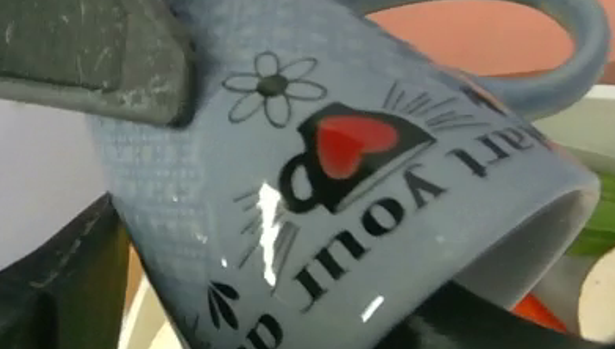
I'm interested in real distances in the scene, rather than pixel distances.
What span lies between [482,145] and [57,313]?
58 millimetres

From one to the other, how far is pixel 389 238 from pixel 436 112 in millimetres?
19

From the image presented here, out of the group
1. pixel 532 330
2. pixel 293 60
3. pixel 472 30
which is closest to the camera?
pixel 532 330

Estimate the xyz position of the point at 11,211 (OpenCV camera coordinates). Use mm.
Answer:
(-295, 38, 653)

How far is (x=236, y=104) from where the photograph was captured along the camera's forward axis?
3.88 inches

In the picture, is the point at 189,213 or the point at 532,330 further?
the point at 189,213

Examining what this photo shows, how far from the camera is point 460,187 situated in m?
0.087

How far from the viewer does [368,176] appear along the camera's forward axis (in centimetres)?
8.8

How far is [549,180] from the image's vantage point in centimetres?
9.4

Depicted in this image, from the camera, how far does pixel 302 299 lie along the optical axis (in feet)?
0.293

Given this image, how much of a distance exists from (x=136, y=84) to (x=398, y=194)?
4.4 centimetres

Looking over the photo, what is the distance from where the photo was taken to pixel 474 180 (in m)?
0.088

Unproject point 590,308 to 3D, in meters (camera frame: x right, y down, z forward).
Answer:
(0.136, 0.064, 0.355)

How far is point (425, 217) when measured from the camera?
0.085 metres

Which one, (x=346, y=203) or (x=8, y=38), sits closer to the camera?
(x=346, y=203)

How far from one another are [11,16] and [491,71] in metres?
0.423

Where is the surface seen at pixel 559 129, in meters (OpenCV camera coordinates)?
(0.141, -0.026, 0.406)

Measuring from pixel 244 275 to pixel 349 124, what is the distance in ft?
0.082

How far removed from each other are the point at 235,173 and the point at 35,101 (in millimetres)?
40

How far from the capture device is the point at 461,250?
0.084m

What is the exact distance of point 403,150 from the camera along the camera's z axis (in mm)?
89

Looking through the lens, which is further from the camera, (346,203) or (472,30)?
(472,30)

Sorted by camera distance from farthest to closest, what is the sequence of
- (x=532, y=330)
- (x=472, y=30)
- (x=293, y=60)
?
1. (x=472, y=30)
2. (x=293, y=60)
3. (x=532, y=330)
